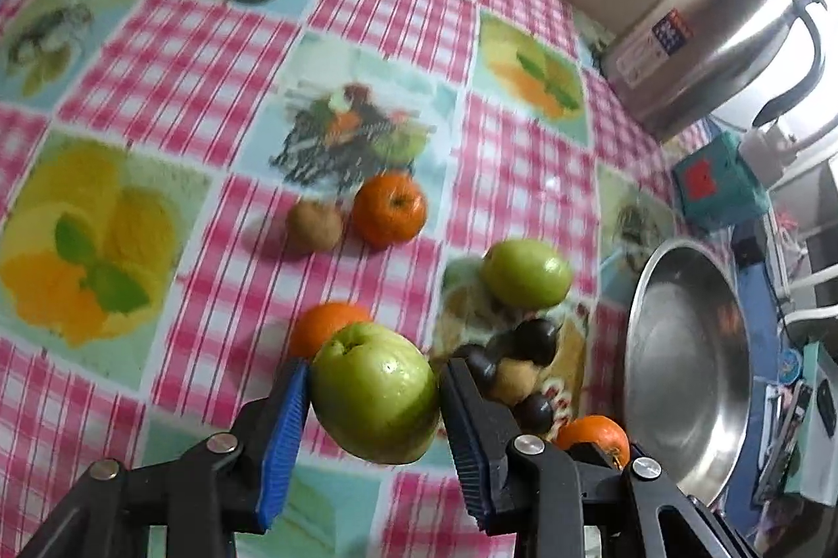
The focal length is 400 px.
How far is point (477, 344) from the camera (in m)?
0.197
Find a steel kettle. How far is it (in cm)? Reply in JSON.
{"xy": [664, 60], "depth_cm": 27.2}
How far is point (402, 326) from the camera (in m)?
0.205
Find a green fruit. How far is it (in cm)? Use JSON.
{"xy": [521, 271], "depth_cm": 19.7}
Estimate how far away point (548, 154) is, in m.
0.273
